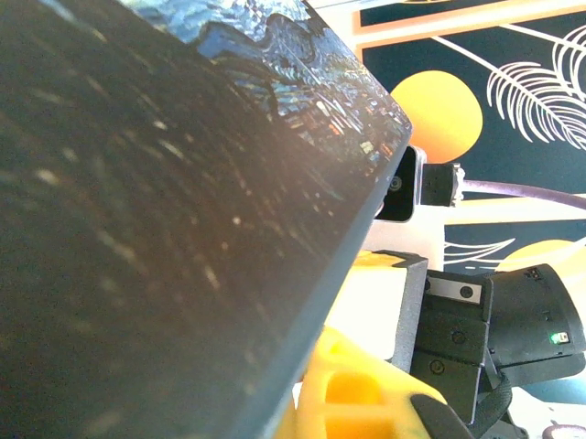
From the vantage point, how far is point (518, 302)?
22.1 centimetres

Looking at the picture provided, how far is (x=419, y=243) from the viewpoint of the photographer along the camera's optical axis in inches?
7.77

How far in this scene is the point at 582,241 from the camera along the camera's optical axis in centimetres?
59.8

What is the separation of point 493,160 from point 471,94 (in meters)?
0.126

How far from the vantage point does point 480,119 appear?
0.643 m

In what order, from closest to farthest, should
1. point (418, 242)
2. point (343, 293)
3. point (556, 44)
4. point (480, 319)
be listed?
point (343, 293)
point (480, 319)
point (418, 242)
point (556, 44)

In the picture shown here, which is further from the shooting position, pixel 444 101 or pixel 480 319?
pixel 444 101

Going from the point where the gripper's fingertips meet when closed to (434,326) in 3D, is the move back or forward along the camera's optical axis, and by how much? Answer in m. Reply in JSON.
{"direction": "forward", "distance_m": 0.080}

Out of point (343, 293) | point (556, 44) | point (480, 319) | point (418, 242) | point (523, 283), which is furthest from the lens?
point (556, 44)

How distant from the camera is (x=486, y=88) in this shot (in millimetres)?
641

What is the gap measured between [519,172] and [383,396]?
0.686 metres

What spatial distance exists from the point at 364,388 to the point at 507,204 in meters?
0.669

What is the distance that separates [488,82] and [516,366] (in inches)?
22.57

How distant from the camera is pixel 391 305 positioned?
0.418 feet

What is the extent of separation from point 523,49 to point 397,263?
26.90 inches

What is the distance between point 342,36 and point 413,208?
629 millimetres

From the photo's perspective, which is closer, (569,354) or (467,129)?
(569,354)

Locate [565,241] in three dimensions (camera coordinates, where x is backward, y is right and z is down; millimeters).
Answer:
(-605, 463, 34)

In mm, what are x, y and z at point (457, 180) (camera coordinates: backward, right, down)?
(-193, 89, -22)

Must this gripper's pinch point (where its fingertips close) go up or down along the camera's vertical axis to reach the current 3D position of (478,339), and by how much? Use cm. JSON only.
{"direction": "down", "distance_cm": 2.0}

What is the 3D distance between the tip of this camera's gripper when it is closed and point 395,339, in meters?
0.048

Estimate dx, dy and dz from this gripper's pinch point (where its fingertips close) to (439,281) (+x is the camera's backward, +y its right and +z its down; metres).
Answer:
(-0.091, 0.075, -0.004)

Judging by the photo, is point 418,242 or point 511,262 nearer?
point 418,242

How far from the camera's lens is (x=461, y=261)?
64.6 cm

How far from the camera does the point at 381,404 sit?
0.064 metres

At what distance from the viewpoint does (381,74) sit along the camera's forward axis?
0.689 metres

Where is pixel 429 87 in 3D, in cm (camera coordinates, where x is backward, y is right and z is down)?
(-66.6, 25.7, -24.9)
